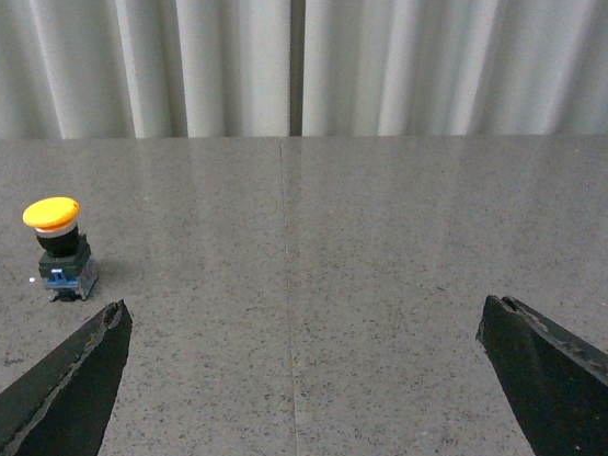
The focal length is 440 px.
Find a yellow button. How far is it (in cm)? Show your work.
Pixel: (52, 214)
Opposite edges: (23, 213), (76, 213)
Size in pixels = 76 - 23 = 53 px
Actual size ≈ 3.7 cm
Depth = focal length · actual size / size in pixels = 440 · 3.7 / 53 = 30.7 cm
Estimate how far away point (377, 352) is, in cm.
29.5
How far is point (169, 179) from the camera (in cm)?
53.5
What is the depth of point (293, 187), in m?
0.510
